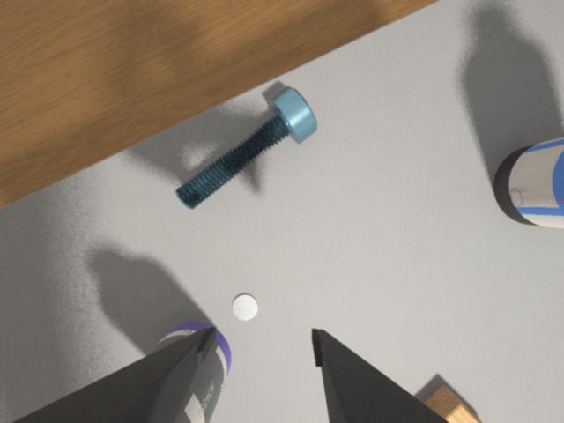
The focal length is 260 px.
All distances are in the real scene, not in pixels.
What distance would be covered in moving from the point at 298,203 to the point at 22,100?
147.1cm

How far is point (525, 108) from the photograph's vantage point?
0.664 ft

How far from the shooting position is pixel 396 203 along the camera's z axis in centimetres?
20.9

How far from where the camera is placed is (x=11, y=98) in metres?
1.08

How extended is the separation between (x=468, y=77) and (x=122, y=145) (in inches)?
46.94

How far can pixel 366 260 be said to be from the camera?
21.1 cm

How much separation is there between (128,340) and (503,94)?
367 millimetres

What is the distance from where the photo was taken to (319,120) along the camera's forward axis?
0.21 m

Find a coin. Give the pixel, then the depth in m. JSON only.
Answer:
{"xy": [245, 307], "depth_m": 0.215}

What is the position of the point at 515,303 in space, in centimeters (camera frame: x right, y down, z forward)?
(18.7, 7.4, 20.7)

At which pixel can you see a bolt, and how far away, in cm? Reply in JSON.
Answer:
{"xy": [257, 143], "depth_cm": 18.7}

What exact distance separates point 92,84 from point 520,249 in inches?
55.56

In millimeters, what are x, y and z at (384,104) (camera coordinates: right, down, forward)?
(82, -86, 207)

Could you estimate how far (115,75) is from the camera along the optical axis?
106.0cm

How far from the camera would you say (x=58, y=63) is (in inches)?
42.08

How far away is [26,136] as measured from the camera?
3.559 ft
